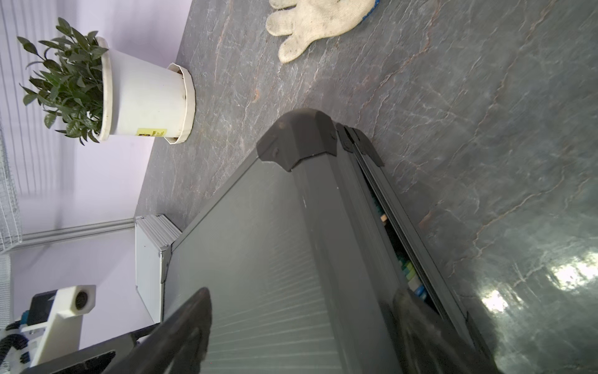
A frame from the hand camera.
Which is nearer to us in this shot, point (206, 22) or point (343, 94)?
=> It looks like point (343, 94) is nearer.
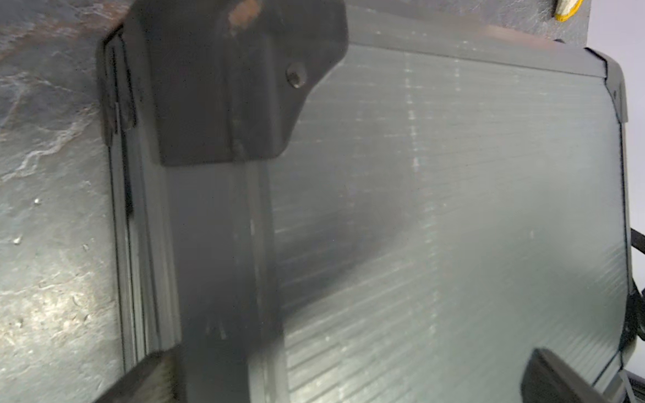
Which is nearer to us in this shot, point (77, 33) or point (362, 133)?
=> It looks like point (362, 133) is nearer.
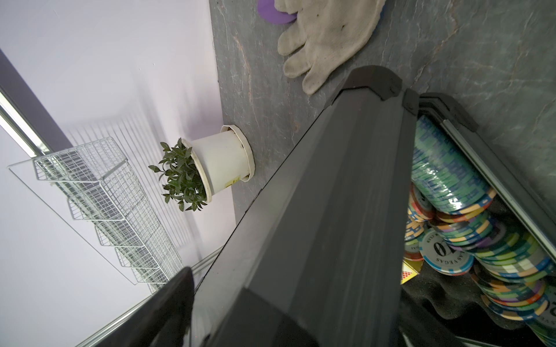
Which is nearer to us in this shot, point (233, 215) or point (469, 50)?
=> It looks like point (469, 50) is nearer.
